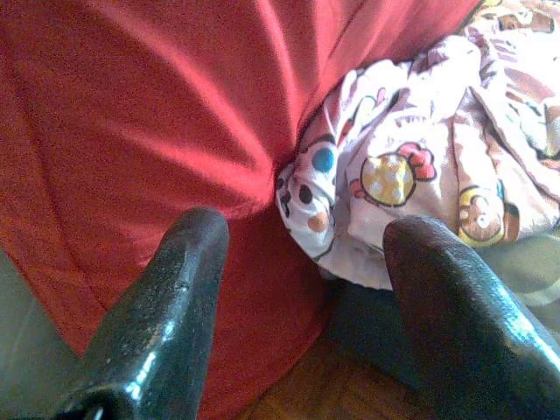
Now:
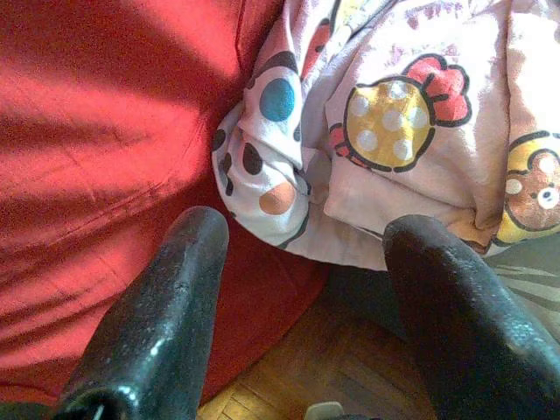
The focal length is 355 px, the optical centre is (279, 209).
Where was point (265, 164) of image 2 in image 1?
[314, 198]
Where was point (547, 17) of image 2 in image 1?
[473, 127]
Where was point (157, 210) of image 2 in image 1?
[245, 222]
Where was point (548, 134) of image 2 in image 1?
[479, 187]
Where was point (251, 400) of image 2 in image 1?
out of view
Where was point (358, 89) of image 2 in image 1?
[369, 159]
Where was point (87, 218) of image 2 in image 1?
[224, 212]
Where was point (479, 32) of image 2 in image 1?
[437, 132]
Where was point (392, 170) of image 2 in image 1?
[392, 206]
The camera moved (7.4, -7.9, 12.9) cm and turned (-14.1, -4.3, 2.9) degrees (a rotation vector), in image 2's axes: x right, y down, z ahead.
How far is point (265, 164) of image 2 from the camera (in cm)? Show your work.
Same point in image 1: (314, 198)
Lens distortion: small
Corrected for the turn = (314, 198) rotated by (14.1, 4.3, -2.9) degrees = (340, 105)
Shift in x = 340 - 265 = 75 px
Pixels from centre = 340 - 279 = 61 px
Depth = (focal length * move right - pixels from centre * move ahead) / shift = (355 * 7.4 - 61 * 12.9) / 75 = (2627 - 786.9) / 75 = 1840.1 / 75 = 24.5 cm
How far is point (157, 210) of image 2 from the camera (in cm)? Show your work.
Same point in image 1: (245, 222)
Lens distortion: small
Corrected for the turn = (245, 222) rotated by (14.1, 4.3, -2.9) degrees = (270, 135)
Shift in x = 270 - 157 = 113 px
Pixels from centre = 270 - 279 = -9 px
Depth = (focal length * move right - pixels from centre * move ahead) / shift = (355 * 7.4 - (-9) * 12.9) / 113 = (2627 - (-116.1)) / 113 = 2743.1 / 113 = 24.3 cm
